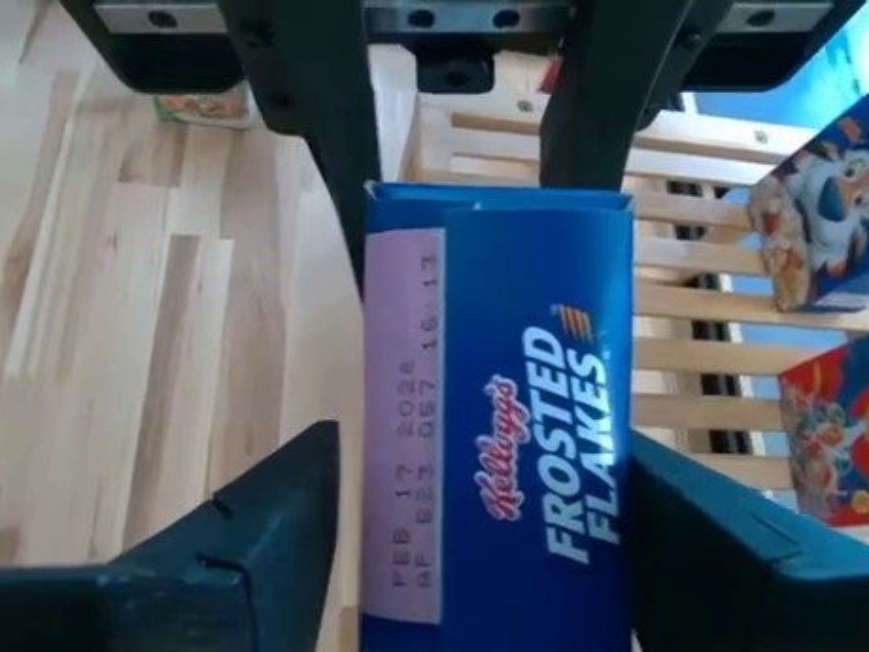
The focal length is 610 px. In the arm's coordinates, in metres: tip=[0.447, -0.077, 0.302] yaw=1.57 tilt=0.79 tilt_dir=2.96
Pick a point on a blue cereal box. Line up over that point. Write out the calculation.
Blue cereal box: at (497, 263)
Going straight down, the gripper lands at: (473, 443)
Gap right in the image ≈ -0.004 m
Gap up in the image ≈ 0.017 m
Image right, in the arm's axes = (cos(yaw), sin(yaw)) = (cos(1.57), sin(1.57)) = (0.001, 1.000)
Image up, in the arm's axes = (-sin(yaw), cos(yaw)) = (-1.000, 0.001)
Move = gap right * image right + gap up * image up = -0.004 * (0.001, 1.000) + 0.017 * (-1.000, 0.001) = (-0.017, -0.004) m
Goal = tip + move = (0.447, -0.077) + (-0.017, -0.004) = (0.430, -0.081) m
Length of the move = sqrt((-0.017)^2 + (-0.004)^2) = 0.017 m
Lined up before moving (within 0.02 m)? 0.017 < 0.02, so yes
